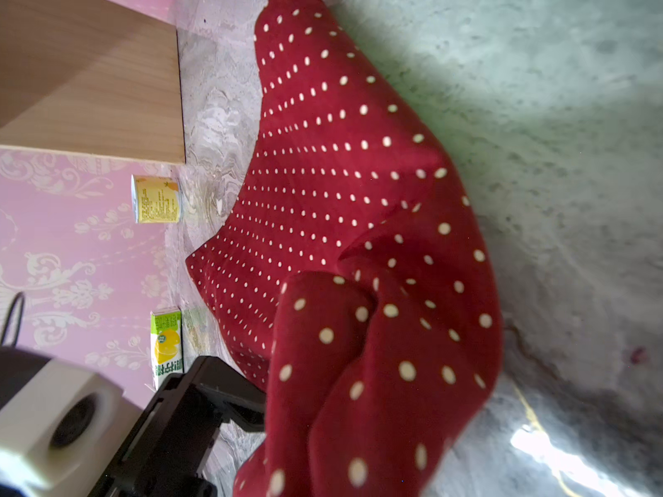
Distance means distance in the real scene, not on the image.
The direct distance between pixel 661,116 and pixel 141,218 works out to 554 mm.
Of pixel 488,427 and pixel 661,116, the camera is farther from pixel 488,427.
Pixel 142,393 lies at roughly 676 mm from the camera.
From pixel 488,427 to pixel 625,252 it is 74 mm.
